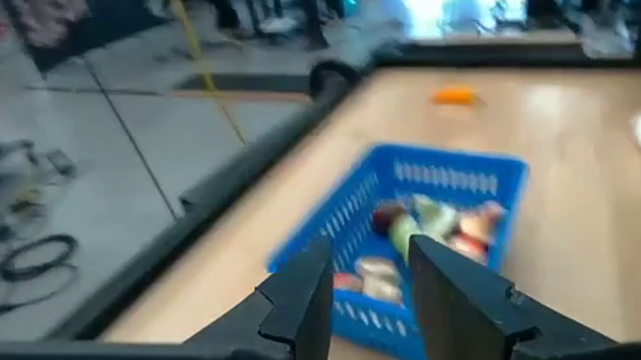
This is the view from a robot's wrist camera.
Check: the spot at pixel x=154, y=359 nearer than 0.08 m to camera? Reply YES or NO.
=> YES
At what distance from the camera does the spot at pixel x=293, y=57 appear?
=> 3.81 m
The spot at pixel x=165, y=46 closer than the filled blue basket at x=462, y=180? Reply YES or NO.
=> NO
